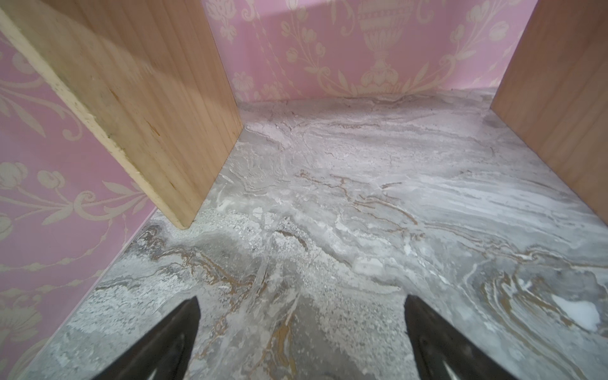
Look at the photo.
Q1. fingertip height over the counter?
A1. 7.5 centimeters

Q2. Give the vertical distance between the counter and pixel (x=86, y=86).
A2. 14.2 centimeters

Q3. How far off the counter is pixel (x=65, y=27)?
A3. 17.1 centimeters

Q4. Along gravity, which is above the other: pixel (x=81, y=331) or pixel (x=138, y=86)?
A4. pixel (x=138, y=86)

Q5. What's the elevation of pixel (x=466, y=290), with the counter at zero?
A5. 0.0 centimeters

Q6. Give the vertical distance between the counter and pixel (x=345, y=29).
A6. 9.0 centimeters

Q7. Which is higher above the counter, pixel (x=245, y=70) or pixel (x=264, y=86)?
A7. pixel (x=245, y=70)

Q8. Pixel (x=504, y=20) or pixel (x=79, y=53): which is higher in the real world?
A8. pixel (x=79, y=53)

